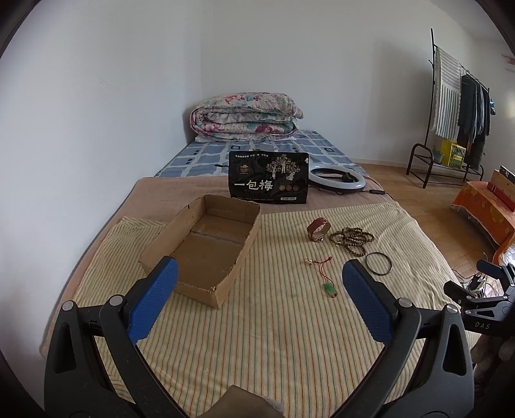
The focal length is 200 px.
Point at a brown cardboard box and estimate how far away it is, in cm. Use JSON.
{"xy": [210, 238], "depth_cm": 44.7}
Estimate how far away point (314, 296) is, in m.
0.323
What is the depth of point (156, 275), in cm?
8.7
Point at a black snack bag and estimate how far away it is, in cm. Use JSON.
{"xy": [260, 176], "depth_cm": 57.8}
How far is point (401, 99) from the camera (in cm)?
147.0
